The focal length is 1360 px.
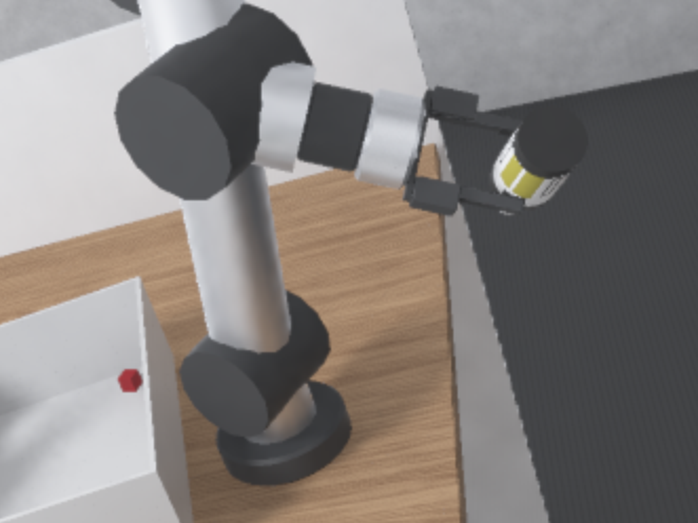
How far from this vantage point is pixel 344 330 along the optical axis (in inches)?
63.48

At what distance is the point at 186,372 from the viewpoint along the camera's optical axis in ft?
4.49

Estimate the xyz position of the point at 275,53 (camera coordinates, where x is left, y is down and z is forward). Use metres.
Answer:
(0.056, -0.156, 1.038)

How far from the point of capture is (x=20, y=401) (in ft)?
5.43

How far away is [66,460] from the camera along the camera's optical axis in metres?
1.53

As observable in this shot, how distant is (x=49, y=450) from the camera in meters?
1.56

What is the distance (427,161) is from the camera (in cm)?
192.5

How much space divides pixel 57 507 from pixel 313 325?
0.32 m

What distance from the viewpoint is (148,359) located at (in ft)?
4.78

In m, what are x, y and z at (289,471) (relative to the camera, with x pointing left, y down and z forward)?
(0.059, 0.213, 1.379)

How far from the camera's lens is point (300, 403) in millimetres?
1394

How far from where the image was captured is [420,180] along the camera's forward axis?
1052 millimetres

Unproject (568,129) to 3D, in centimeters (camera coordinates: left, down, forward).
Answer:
(-15.5, -9.4, 101.7)
